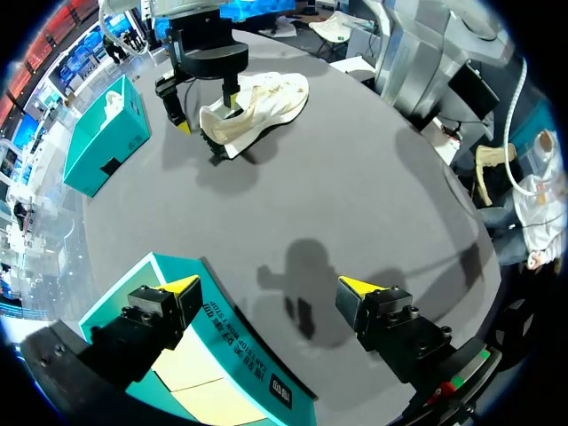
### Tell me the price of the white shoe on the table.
Can't tell from the photo

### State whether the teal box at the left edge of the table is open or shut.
Open

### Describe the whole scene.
A white shoe rests on a grey table next to a dark gripper with yellow tips, with a teal box off to the left. Another teal box with printed text is in the foreground, between a pair of dark jaws with yellow tips. The background is a busy, brightly lit indoor space with equipment and chairs.

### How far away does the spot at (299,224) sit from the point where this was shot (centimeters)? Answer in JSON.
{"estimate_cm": 32.8}

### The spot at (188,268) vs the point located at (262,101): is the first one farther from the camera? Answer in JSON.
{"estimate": false}

